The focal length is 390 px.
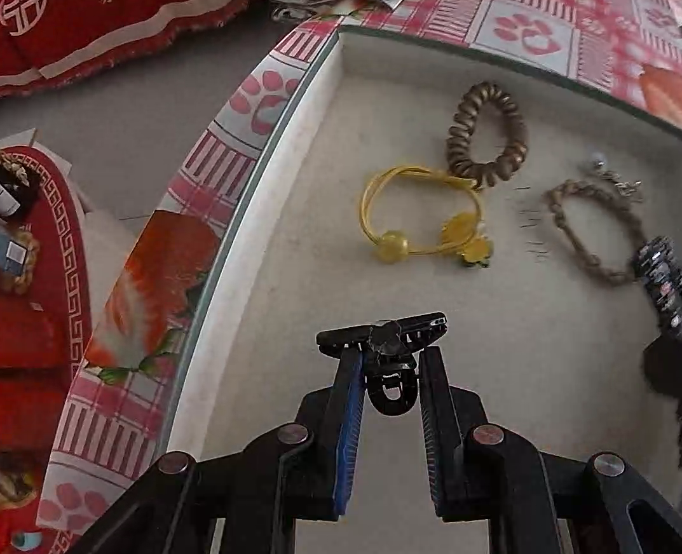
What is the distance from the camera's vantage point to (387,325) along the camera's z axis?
0.416 ft

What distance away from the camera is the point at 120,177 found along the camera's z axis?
0.844m

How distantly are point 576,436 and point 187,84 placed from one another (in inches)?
42.13

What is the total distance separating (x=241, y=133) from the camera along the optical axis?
19.5cm

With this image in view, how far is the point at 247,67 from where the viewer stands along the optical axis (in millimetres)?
873

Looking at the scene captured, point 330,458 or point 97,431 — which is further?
point 97,431

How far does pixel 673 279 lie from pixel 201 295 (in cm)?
16.3

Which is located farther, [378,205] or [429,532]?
[378,205]

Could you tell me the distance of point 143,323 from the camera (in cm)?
16.3

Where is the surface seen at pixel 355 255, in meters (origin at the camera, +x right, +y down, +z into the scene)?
(0.006, -0.009, 0.168)

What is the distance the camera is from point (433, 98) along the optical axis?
0.186 metres

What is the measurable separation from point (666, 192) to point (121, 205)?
0.980 meters

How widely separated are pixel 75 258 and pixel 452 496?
51.6 cm

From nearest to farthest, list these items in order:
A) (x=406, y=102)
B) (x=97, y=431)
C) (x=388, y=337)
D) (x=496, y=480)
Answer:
(x=496, y=480) → (x=388, y=337) → (x=97, y=431) → (x=406, y=102)

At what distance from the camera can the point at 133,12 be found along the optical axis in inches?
29.33

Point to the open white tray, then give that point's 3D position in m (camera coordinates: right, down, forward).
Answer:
(287, 180), at (-0.025, -0.044, 0.175)

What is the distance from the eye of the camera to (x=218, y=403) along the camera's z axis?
0.157 meters

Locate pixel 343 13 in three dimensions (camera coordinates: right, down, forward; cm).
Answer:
(-0.4, -17.8, 22.3)
